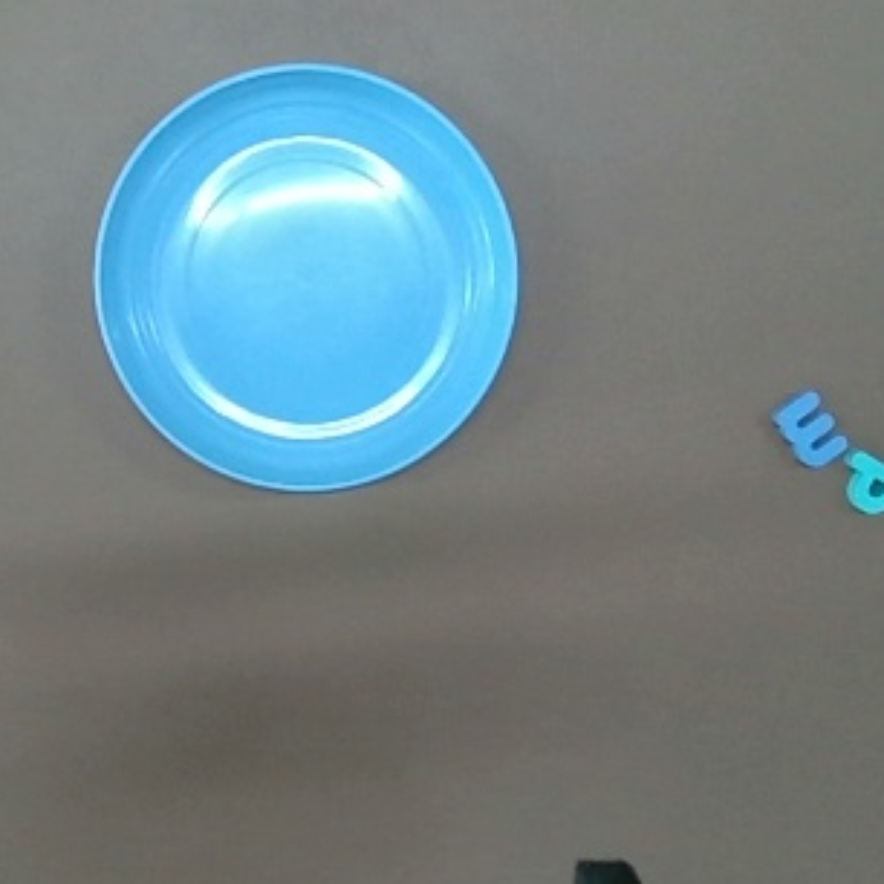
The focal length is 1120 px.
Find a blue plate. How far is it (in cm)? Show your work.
Pixel: (304, 241)
Endpoints: (306, 65), (306, 489)
Size in the image = 489 − 65 = 424 px
Actual size ≈ 19.7 cm
Distance = focal length × actual size ÷ size in the image = 1120 × 19.7 ÷ 424 = 52.0 cm
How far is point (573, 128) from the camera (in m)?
0.540
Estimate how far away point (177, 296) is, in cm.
53.6
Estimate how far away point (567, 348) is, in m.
0.557
